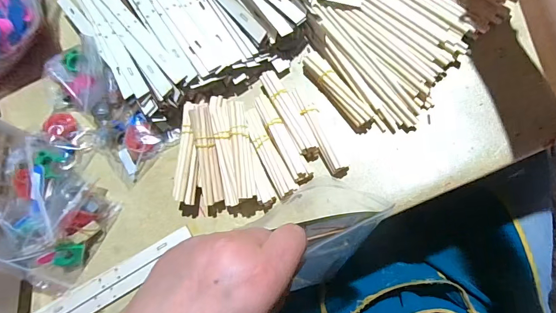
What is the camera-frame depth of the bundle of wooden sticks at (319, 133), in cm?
37.9
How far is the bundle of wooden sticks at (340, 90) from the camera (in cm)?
38.7
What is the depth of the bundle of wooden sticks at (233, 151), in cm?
37.8
